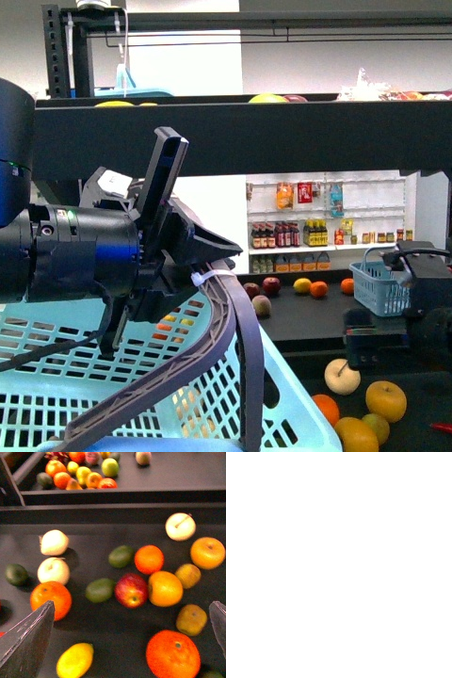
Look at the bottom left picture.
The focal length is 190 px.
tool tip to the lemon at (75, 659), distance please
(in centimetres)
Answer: 33.2cm
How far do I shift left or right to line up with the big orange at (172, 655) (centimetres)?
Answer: 9.3cm to the right
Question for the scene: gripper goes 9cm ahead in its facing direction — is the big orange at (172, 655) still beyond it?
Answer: yes
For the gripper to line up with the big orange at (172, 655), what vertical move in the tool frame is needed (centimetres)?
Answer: 23.3cm down
